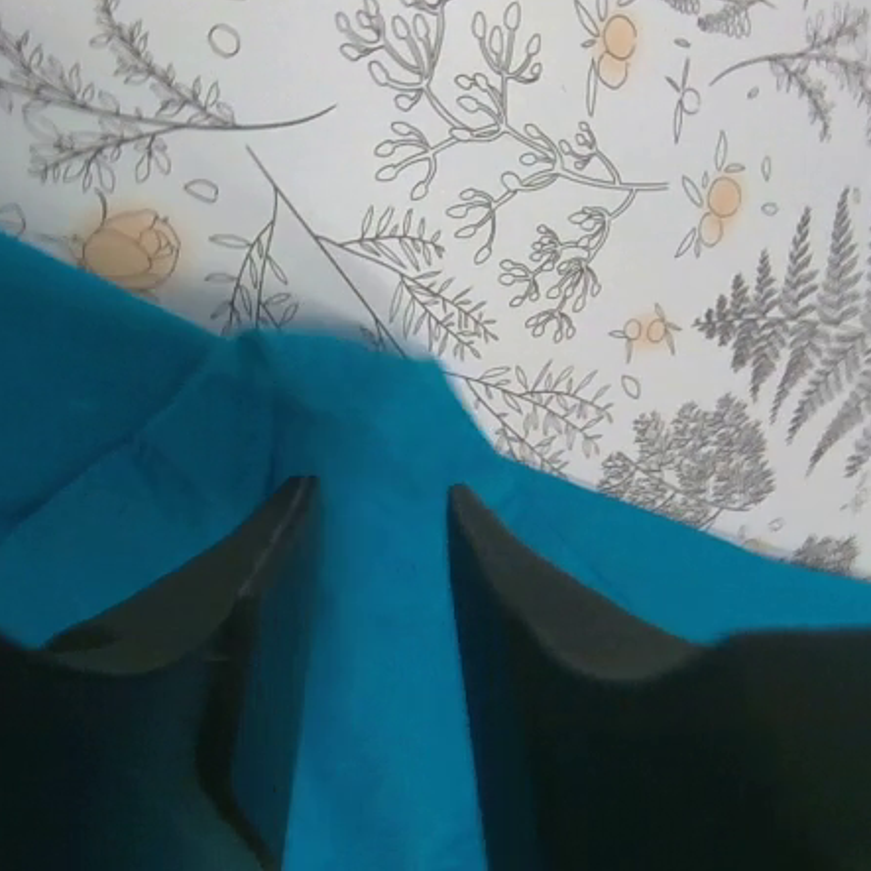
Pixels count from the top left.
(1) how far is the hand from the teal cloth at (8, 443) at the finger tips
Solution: ~7.2 cm
